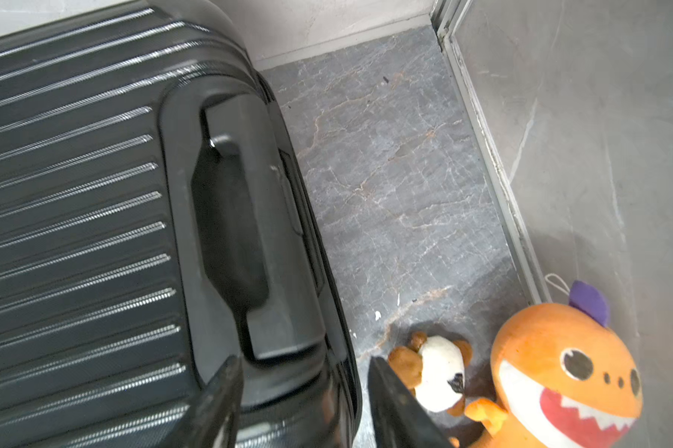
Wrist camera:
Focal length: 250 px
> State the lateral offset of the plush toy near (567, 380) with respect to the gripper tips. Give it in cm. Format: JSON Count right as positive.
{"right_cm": 22.7}
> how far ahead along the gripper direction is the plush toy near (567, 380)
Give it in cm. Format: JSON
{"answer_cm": 8.1}
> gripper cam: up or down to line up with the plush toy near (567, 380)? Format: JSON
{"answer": "down"}
